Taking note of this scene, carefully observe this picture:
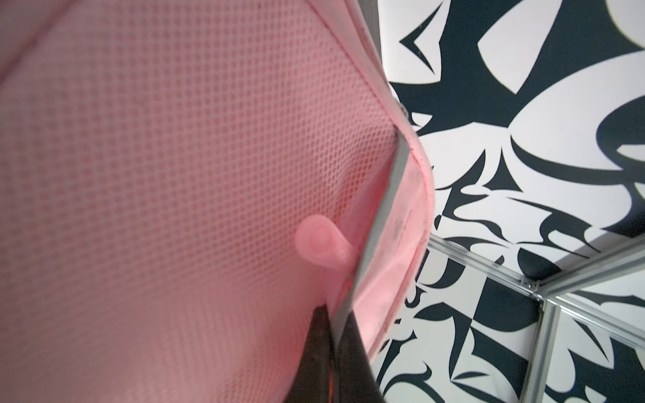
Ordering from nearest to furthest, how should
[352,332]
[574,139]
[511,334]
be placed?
[352,332]
[574,139]
[511,334]

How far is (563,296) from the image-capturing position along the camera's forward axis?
0.599 meters

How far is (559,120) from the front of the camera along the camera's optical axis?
29.9 centimetres

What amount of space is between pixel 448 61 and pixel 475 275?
627 millimetres

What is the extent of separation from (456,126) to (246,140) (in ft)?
1.361

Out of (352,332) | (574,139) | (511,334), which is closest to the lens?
(352,332)

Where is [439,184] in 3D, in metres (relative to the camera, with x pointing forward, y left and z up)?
(0.531, -0.266, 0.023)

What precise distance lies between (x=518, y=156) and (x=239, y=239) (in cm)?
46.3

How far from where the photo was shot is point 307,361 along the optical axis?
63 millimetres

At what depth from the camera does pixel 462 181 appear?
19.08 inches

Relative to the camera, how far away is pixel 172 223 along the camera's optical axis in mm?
61

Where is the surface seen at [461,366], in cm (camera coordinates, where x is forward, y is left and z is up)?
(60.0, -35.8, -42.9)

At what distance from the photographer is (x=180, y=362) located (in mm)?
73

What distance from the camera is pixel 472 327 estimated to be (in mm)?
635

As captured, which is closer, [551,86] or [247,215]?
[247,215]

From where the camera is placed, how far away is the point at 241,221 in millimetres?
69

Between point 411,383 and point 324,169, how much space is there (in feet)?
2.485

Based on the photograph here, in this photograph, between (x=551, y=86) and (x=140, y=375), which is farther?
(x=551, y=86)

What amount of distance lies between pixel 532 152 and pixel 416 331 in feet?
1.770

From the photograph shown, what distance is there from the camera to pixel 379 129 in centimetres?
7.7

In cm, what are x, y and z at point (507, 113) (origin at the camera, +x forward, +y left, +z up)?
(32.5, -26.1, 11.1)

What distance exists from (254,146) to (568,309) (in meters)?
0.901

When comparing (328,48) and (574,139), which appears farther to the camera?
(574,139)
